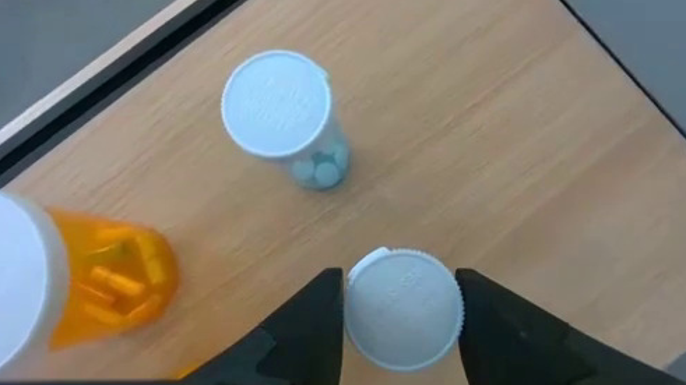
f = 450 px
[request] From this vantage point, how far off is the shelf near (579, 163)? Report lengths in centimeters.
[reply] 15.4
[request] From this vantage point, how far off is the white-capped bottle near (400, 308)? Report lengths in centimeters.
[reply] 9.6
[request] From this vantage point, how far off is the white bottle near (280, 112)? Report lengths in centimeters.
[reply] 10.5
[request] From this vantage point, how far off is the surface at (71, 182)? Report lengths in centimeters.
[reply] 17.5
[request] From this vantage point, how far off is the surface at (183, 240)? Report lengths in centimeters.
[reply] 16.8
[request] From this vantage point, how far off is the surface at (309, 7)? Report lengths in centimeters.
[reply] 17.4
